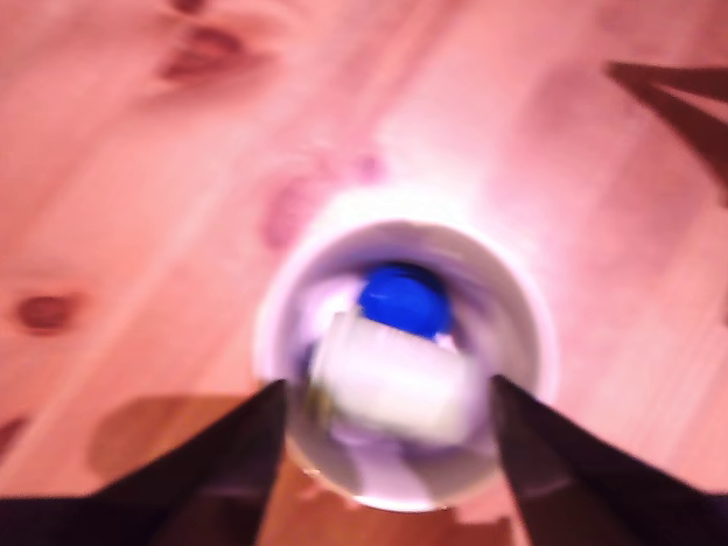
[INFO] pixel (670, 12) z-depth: 25.0 cm
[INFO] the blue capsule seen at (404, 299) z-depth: 20.8 cm
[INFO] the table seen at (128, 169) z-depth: 22.7 cm
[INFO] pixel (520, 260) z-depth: 23.2 cm
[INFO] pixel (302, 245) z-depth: 22.7 cm
